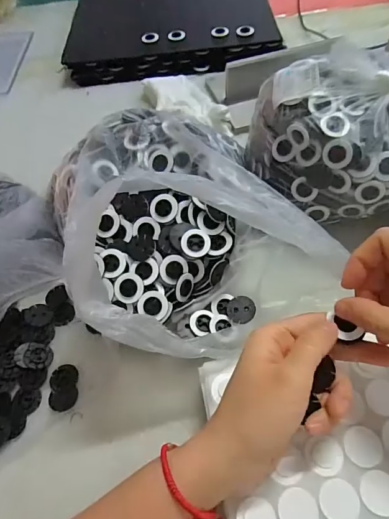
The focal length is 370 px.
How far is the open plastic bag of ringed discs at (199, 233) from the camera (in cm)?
36.4
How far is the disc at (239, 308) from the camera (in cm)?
34.7
